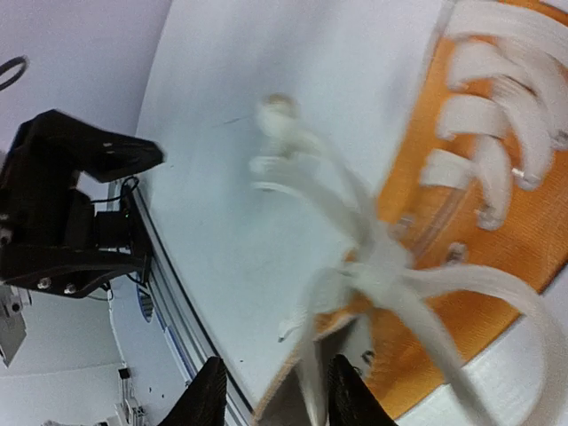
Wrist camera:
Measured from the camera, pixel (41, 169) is 14.1 centimeters away.
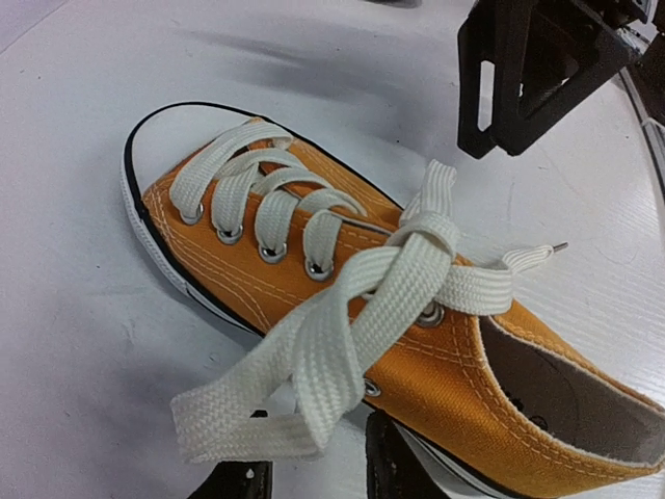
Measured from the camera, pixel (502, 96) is 12.0 centimeters away.
